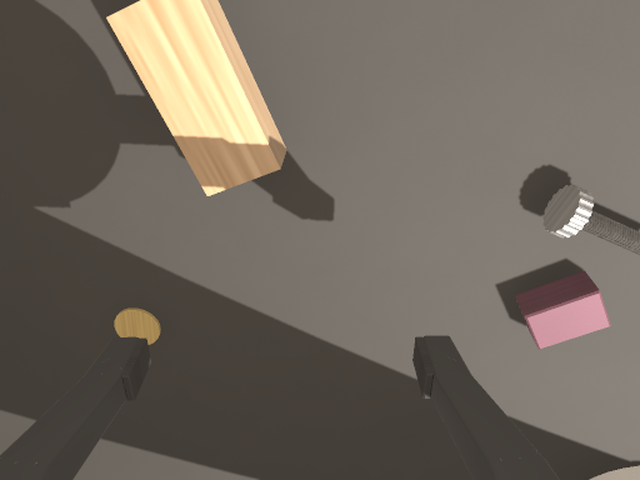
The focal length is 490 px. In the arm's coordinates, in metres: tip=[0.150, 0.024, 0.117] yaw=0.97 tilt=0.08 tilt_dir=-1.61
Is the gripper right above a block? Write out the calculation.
Block: pixel (201, 89)
Spot straight below the gripper: (298, 252)
Error right in the image ~ -0.028 m
Error up in the image ~ 0.071 m
Image right, in the arm's axes = (cos(yaw), sin(yaw)) = (cos(0.97), sin(0.97)) = (0.565, 0.825)
Image up, in the arm's axes = (-sin(yaw), cos(yaw)) = (-0.825, 0.565)
Move = error right * image right + error up * image up = -0.028 * (0.565, 0.825) + 0.071 * (-0.825, 0.565) = (-0.074, 0.017) m
Goal = tip + move = (0.150, 0.024) + (-0.074, 0.017) = (0.076, 0.041) m
Length of the move = sqrt((-0.074)**2 + 0.017**2) = 0.076 m
Lined up (within 0.02 m)? 0.076 >= 0.02, so no
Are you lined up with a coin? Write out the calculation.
Coin: pixel (138, 324)
Spot straight below the gripper: (298, 252)
Error right in the image ~ -0.076 m
Error up in the image ~ -0.041 m
Image right, in the arm's axes = (cos(yaw), sin(yaw)) = (cos(0.97), sin(0.97)) = (0.565, 0.825)
Image up, in the arm's axes = (-sin(yaw), cos(yaw)) = (-0.825, 0.565)
Move = error right * image right + error up * image up = -0.076 * (0.565, 0.825) + (-0.041) * (-0.825, 0.565) = (-0.009, -0.086) m
Goal = tip + move = (0.150, 0.024) + (-0.009, -0.086) = (0.141, -0.062) m
Length of the move = sqrt((-0.009)**2 + (-0.086)**2) = 0.086 m
Lined up (within 0.02 m)? 0.086 >= 0.02, so no
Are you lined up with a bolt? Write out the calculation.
Bolt: pixel (578, 215)
Spot straight below the gripper: (298, 252)
Error right in the image ~ 0.100 m
Error up in the image ~ 0.031 m
Image right, in the arm's axes = (cos(yaw), sin(yaw)) = (cos(0.97), sin(0.97)) = (0.565, 0.825)
Image up, in the arm's axes = (-sin(yaw), cos(yaw)) = (-0.825, 0.565)
Move = error right * image right + error up * image up = 0.100 * (0.565, 0.825) + 0.031 * (-0.825, 0.565) = (0.031, 0.100) m
Goal = tip + move = (0.150, 0.024) + (0.031, 0.100) = (0.181, 0.124) m
Length of the move = sqrt(0.031**2 + 0.100**2) = 0.105 m
Lined up (within 0.02 m)? 0.105 >= 0.02, so no
